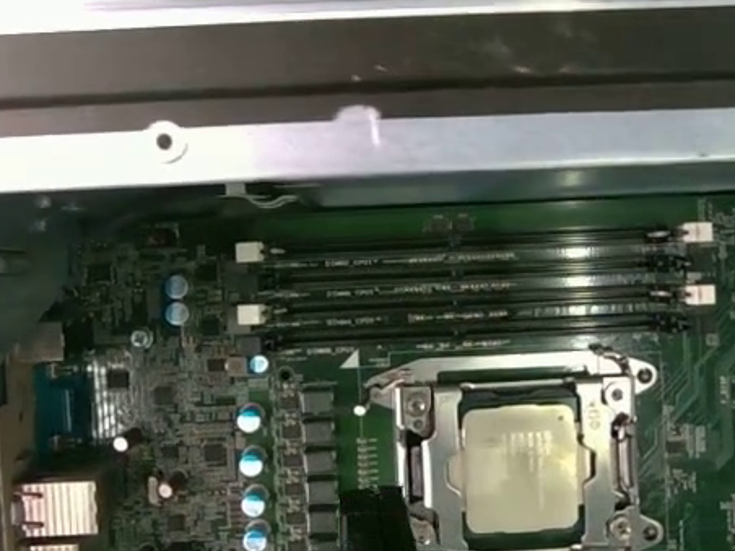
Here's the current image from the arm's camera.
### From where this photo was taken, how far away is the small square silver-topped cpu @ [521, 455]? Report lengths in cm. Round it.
22 cm

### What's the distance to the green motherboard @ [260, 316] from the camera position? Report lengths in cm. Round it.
21 cm

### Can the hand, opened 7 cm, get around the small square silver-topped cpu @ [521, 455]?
yes

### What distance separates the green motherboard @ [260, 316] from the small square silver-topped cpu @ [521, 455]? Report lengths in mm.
100 mm

